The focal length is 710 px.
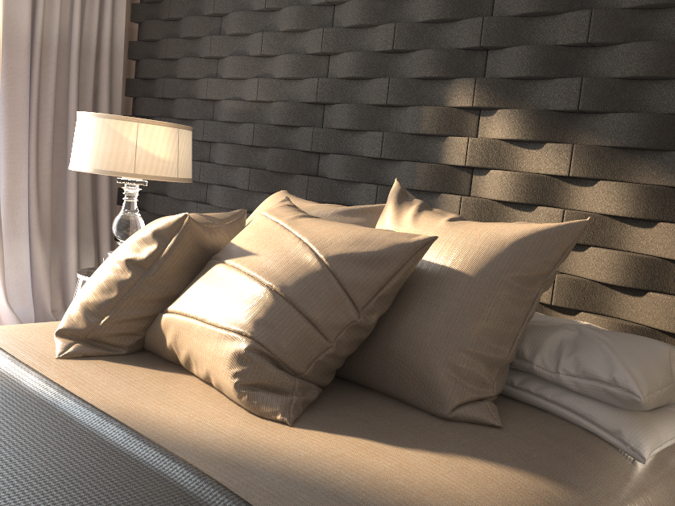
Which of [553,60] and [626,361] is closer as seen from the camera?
[626,361]

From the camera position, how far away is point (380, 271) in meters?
1.55

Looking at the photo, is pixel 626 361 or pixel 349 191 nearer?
pixel 626 361

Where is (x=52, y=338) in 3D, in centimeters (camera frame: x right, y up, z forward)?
(-72, -22, 194)

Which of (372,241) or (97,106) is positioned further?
(97,106)

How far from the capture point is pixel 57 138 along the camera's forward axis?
157 inches

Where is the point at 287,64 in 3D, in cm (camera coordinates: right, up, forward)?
(-21, 80, 305)

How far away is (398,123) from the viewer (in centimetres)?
265

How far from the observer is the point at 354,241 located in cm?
158

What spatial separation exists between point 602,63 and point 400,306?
3.36 ft

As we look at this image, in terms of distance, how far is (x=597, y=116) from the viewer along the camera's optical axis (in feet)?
6.71

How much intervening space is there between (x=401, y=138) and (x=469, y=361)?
1.25m

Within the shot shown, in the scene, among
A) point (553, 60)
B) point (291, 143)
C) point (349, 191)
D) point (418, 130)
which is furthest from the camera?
point (291, 143)

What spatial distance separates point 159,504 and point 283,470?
238mm

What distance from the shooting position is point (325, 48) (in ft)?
9.47

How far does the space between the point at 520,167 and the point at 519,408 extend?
2.95 ft

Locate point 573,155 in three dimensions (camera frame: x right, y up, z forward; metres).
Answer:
(0.71, 0.29, 2.06)

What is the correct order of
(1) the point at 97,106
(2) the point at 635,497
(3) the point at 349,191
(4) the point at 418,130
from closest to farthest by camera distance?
(2) the point at 635,497 < (4) the point at 418,130 < (3) the point at 349,191 < (1) the point at 97,106

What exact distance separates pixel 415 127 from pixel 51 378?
146 cm

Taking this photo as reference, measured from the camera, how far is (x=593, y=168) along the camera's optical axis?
203 centimetres

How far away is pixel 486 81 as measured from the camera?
231 centimetres

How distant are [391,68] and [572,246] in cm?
130

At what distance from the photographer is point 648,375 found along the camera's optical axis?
1.52 m
